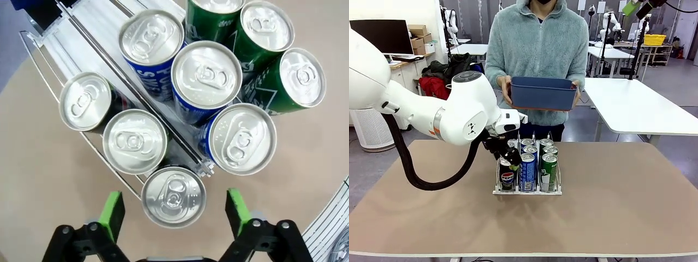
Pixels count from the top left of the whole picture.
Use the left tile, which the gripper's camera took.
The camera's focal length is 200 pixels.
The black can at (173, 195) measures 5.2cm across.
